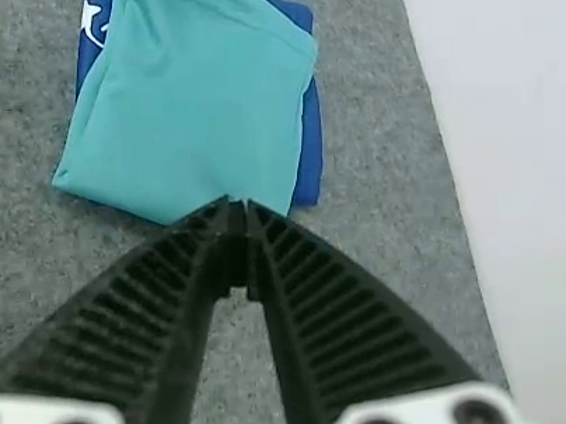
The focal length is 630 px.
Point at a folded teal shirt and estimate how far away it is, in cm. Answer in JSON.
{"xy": [192, 90], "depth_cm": 38.4}
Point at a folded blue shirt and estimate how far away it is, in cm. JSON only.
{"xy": [307, 133], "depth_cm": 46.3}
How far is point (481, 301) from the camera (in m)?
0.557
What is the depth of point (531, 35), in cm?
55.4
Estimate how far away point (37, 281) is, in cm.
32.5
